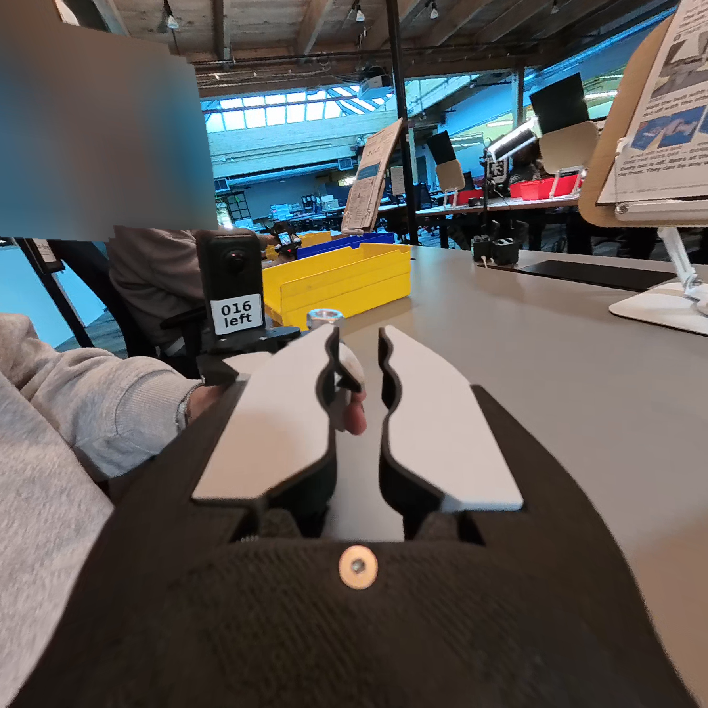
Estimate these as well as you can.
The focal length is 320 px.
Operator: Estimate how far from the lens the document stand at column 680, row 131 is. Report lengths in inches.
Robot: 13.0
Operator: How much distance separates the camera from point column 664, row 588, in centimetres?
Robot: 16.4
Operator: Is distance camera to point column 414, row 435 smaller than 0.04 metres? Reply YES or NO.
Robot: NO
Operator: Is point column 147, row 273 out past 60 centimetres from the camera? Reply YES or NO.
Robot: YES
